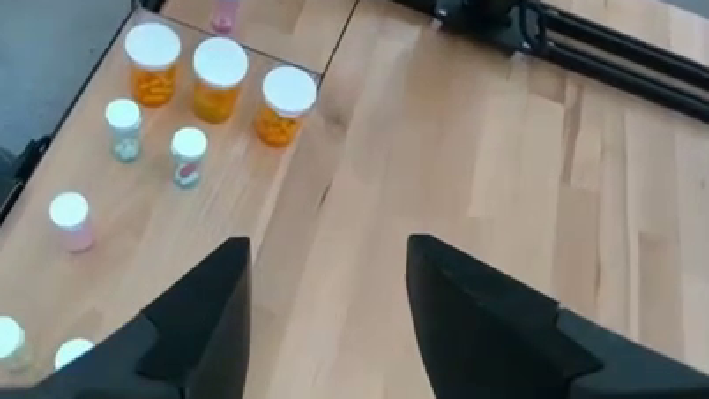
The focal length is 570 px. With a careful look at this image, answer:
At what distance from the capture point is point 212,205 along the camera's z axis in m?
0.48

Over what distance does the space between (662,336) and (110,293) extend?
0.52 metres

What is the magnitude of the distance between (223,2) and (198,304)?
554 mm

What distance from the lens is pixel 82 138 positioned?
1.525ft

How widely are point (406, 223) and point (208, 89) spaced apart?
0.777 feet

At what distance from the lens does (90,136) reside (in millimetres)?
468

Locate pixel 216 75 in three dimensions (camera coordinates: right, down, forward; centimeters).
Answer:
(-11.4, -10.2, 45.3)

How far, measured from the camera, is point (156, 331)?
0.07 m

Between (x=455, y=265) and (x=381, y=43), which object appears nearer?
(x=455, y=265)

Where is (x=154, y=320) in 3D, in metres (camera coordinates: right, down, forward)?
(-0.025, 0.015, 0.069)

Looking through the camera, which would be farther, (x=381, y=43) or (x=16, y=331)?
(x=381, y=43)

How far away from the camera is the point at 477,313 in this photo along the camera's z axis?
0.08 meters

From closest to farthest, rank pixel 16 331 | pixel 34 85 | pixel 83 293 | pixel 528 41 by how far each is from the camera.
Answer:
pixel 16 331 → pixel 83 293 → pixel 528 41 → pixel 34 85

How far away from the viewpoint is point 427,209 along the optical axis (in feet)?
1.94

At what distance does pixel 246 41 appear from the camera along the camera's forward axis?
0.61 m

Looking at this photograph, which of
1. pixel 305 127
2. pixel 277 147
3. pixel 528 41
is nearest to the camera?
pixel 277 147

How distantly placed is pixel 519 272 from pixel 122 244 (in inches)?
14.91

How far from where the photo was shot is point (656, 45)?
0.80 meters

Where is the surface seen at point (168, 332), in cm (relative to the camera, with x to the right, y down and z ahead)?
(-2.2, 1.6, 6.6)

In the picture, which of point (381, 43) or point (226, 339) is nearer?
point (226, 339)

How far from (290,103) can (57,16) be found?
4.460 feet

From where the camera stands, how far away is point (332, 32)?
2.146 ft

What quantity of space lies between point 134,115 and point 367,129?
10.35 inches
